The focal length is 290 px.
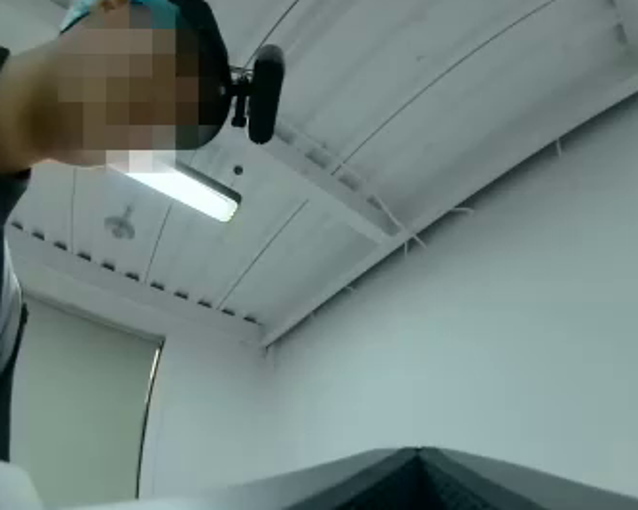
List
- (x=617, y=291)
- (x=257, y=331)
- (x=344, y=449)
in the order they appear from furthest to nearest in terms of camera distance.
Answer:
(x=257, y=331), (x=344, y=449), (x=617, y=291)

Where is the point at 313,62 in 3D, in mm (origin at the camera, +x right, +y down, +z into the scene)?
(-80, -938, 1385)

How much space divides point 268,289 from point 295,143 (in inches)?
56.14

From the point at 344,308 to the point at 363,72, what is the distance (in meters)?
1.667

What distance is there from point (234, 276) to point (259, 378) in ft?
3.643

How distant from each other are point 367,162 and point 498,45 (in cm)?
96.2

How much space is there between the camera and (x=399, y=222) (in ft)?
6.165

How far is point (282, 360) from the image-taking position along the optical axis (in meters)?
2.921

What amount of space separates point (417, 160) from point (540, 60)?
896 mm

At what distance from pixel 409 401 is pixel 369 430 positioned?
0.368 meters

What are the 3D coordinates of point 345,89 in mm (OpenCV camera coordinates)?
(94, -849, 1461)

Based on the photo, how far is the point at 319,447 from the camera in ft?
6.220

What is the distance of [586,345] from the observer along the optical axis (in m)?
0.758

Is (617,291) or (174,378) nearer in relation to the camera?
(617,291)

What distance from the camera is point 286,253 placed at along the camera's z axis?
2375 mm

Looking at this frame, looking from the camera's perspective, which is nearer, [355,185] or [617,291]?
[617,291]

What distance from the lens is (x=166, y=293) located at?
2.845 metres

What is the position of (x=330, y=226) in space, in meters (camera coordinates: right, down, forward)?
(0.078, -0.205, 2.136)

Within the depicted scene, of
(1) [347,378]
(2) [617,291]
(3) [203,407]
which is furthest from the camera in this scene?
(3) [203,407]

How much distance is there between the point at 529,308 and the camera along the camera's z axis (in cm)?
105.4

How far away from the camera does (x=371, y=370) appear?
1782mm

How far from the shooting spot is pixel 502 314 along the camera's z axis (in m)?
1.162

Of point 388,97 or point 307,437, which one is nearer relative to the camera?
point 388,97
